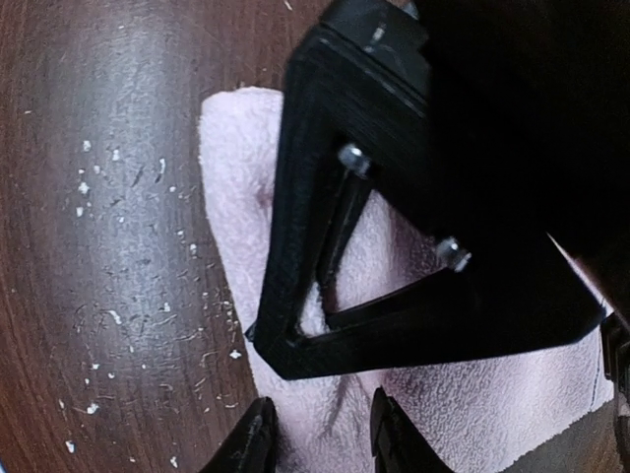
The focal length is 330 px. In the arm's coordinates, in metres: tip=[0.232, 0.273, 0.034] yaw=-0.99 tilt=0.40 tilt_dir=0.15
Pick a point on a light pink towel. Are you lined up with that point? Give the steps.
Light pink towel: pixel (486, 411)
Going straight down, the gripper lands at: (325, 413)
Offset right in the image: about 0.064 m
Offset up in the image: about -0.014 m
Image right, in the arm's axes = (cos(yaw), sin(yaw)) = (cos(-0.99), sin(-0.99)) = (0.549, -0.836)
Image up, in the arm's axes = (-sin(yaw), cos(yaw)) = (0.836, 0.549)
Move = offset right * image right + offset up * image up = 0.064 * (0.549, -0.836) + (-0.014) * (0.836, 0.549) = (0.023, -0.061) m
Target = tip + move = (0.232, 0.273) + (0.023, -0.061) = (0.255, 0.212) m
Distance to move = sqrt(0.023^2 + (-0.061)^2) = 0.065 m
Lined up (within 0.02 m)? 0.065 >= 0.02, so no
